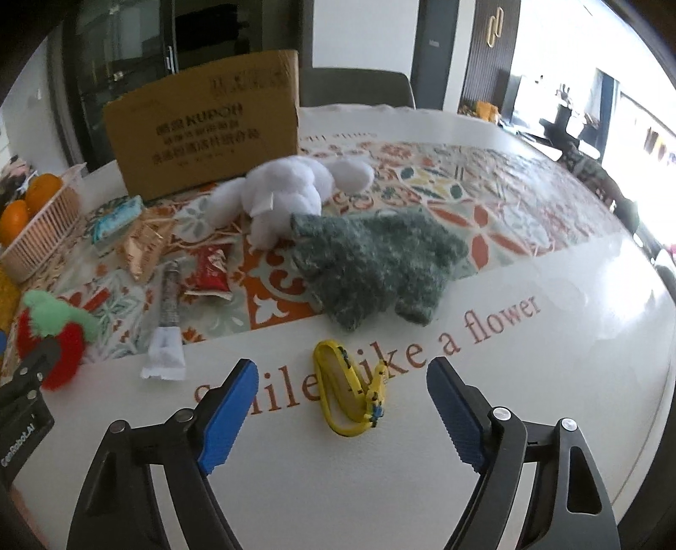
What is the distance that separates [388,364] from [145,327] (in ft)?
0.59

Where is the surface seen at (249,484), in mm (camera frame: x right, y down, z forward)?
(-49, 103, 105)

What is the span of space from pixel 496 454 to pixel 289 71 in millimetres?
327

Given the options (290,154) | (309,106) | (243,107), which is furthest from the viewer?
(309,106)

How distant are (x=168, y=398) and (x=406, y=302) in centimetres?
16.2

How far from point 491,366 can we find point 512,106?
11.525 feet

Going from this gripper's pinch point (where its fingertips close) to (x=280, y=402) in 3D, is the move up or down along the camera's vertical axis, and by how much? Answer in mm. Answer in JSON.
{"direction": "down", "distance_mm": 26}

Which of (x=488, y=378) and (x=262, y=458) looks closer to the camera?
(x=262, y=458)

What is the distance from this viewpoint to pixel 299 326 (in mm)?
167

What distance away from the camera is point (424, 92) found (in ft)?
8.09

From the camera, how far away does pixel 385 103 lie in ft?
2.00

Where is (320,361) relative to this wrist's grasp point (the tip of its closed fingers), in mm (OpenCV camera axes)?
(-13, 2, 13)

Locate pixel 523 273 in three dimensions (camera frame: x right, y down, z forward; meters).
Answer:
(0.176, -0.017, 0.208)

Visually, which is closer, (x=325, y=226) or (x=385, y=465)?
(x=385, y=465)

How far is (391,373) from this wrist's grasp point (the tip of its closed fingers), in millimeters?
38

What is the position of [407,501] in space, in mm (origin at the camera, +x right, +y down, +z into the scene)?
(35, 113, 103)

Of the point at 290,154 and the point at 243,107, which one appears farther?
the point at 290,154

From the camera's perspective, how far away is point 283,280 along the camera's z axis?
0.620ft

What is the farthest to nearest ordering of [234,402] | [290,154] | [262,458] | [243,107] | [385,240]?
[290,154] > [243,107] > [385,240] > [262,458] > [234,402]

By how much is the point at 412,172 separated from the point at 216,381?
0.32 metres

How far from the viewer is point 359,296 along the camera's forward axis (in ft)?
0.52

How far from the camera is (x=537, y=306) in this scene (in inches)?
7.26

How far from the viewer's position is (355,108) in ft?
1.78

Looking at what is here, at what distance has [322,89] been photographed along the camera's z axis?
1.808 ft

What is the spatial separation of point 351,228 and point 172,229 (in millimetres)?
161

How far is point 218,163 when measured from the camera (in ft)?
0.85

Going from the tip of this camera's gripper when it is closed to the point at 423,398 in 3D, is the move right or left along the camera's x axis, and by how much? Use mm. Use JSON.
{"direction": "right", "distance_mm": 47}
